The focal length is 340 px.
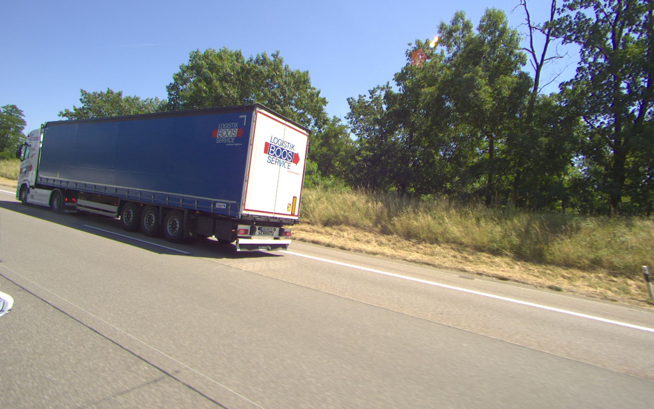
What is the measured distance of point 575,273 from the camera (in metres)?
12.0

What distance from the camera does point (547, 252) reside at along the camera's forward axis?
12.9 meters

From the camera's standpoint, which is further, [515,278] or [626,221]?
[626,221]

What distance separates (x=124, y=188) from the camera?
11981mm

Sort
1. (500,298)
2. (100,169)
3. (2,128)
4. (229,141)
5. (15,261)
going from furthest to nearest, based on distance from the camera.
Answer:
(2,128)
(100,169)
(229,141)
(500,298)
(15,261)

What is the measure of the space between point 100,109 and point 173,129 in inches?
1914

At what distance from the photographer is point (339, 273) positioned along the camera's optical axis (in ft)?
29.7

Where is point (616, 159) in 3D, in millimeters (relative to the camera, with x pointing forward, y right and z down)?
(19450, 16632, -2998)

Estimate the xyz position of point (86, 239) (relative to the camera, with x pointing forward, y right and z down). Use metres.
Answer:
(9.12, -6.58, 0.66)

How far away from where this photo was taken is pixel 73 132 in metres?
14.2

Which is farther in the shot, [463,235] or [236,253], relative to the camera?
[463,235]

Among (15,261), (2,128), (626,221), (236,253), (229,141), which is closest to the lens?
(15,261)

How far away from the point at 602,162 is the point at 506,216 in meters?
9.59

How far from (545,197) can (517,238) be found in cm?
943

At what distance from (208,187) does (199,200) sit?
507mm

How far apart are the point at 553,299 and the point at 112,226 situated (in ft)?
50.1

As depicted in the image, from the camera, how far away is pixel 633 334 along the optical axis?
639 cm

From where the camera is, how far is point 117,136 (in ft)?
40.8

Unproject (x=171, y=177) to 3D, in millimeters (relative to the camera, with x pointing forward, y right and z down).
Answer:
(10604, -4966, -1111)

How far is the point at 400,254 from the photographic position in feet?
47.0

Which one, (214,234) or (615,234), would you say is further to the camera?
(615,234)

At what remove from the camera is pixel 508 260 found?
1318 cm

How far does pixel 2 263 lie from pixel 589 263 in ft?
53.7
